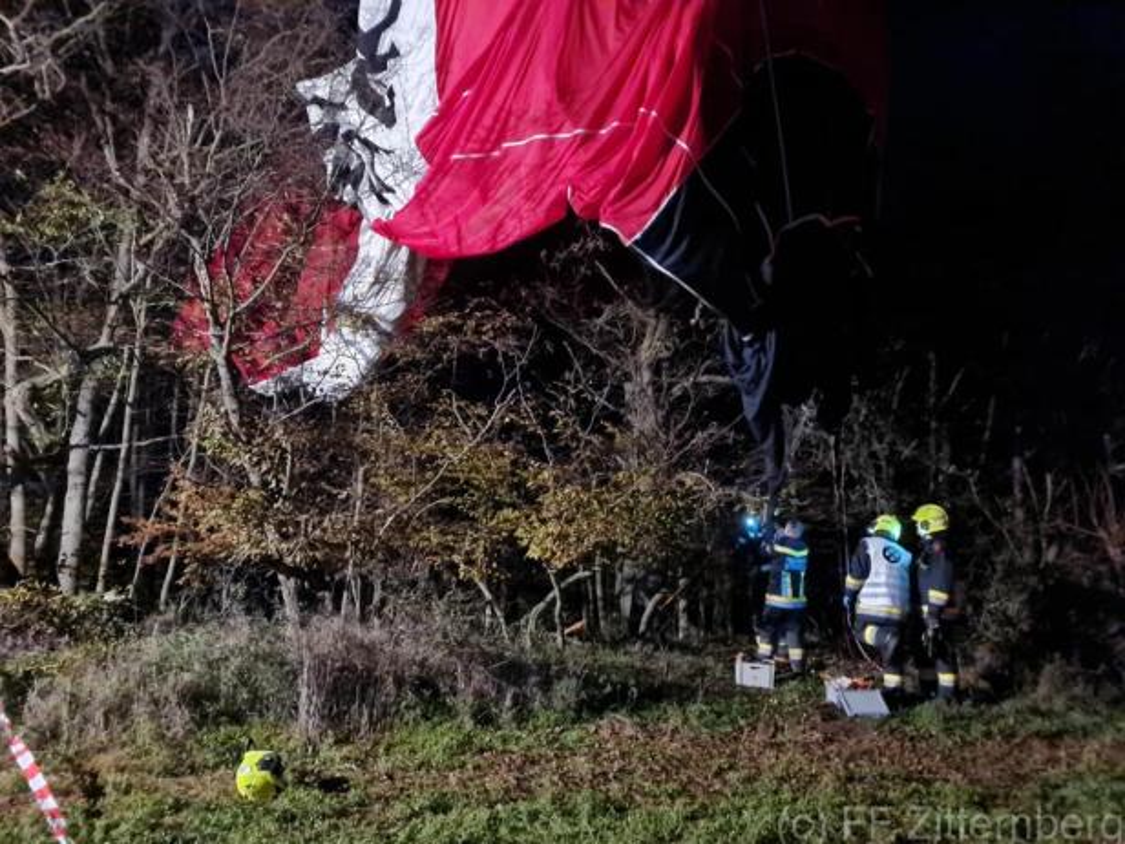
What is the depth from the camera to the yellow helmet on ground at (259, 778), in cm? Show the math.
Edges: (258, 749), (258, 801)
Real size across the view ≈ 29.9 cm
Apparent size = 801 - 749 = 52 px
Focal length ≈ 1000 px
Depth = focal length × real size / apparent size = 1000 × 29.9 / 52 = 575.0 cm
